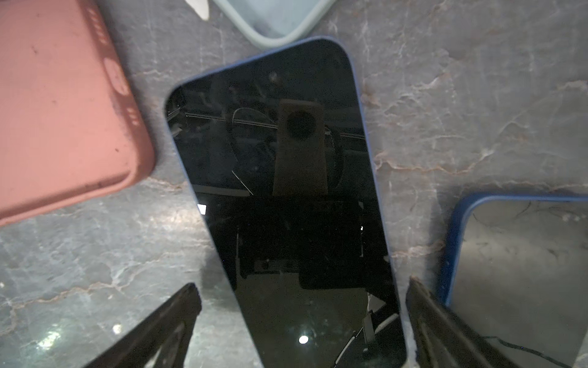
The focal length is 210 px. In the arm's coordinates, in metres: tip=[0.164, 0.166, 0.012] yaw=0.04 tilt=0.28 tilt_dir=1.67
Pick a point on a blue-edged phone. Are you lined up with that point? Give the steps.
Blue-edged phone: pixel (279, 159)
Spot straight below the gripper: (299, 289)
Offset right in the picture ≈ -0.007 m
Offset up in the picture ≈ 0.057 m
Picture right, in the arm's axes = (cos(yaw), sin(yaw)) = (cos(0.04), sin(0.04)) = (0.999, 0.040)
Picture up, in the arm's axes = (-sin(yaw), cos(yaw)) = (-0.040, 0.999)
Move = offset right · picture right + offset up · picture up = -0.007 · (0.999, 0.040) + 0.057 · (-0.040, 0.999) = (-0.009, 0.057) m
Goal = tip + move = (0.164, 0.166) + (-0.009, 0.057) = (0.155, 0.223) m
Distance to move = √((-0.009)² + 0.057²) = 0.058 m
Lined up (within 0.02 m)? 0.058 ≥ 0.02, so no
